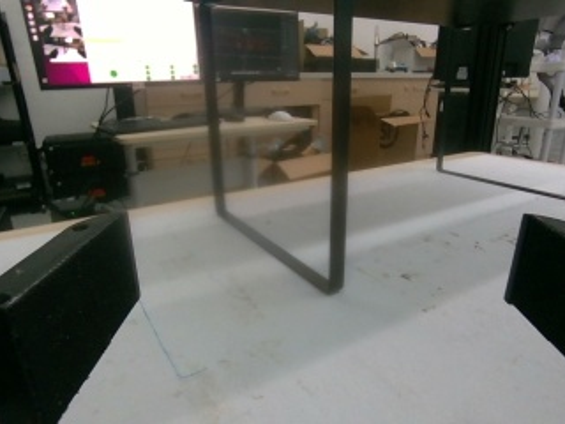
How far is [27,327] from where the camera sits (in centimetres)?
5.7

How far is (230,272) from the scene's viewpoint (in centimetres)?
28.5

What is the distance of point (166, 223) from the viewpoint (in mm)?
382

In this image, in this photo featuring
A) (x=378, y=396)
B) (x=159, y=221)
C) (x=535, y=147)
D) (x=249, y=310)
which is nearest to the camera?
(x=378, y=396)

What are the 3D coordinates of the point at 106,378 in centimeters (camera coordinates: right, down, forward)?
(-8.6, 8.1, 18.6)

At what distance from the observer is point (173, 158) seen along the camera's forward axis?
7.455ft

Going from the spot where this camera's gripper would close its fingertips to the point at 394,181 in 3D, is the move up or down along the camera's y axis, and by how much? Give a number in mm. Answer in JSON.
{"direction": "up", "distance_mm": 50}

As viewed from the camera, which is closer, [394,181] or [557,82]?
[394,181]

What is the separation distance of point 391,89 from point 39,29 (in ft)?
7.463

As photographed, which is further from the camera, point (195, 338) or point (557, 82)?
point (557, 82)

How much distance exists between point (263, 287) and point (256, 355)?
0.069 metres

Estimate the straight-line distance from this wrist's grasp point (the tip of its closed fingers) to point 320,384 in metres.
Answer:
0.100

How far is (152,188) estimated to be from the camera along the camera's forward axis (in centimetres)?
166.0

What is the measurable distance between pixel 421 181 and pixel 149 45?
1.346 m

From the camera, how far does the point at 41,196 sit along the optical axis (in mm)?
2336

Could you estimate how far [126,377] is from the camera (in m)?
0.186

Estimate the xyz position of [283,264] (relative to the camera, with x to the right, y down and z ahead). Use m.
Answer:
(0.001, 0.040, 0.297)

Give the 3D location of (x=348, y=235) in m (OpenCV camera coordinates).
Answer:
(0.060, 0.022, 0.348)

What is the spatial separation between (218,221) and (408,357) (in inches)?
9.45

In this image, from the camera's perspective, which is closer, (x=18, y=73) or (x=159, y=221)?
(x=159, y=221)

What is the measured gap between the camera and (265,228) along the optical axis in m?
0.369

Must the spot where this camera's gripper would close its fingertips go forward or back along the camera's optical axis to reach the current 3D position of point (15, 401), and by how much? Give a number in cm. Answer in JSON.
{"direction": "back", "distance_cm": 5.6}

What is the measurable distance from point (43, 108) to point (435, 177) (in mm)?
2833

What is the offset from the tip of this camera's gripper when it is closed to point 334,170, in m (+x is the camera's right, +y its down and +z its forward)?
(0.022, -0.033, 0.121)

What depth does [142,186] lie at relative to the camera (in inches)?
64.39

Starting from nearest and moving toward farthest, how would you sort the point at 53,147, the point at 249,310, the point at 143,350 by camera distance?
the point at 143,350, the point at 249,310, the point at 53,147

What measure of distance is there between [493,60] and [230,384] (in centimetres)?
161.2
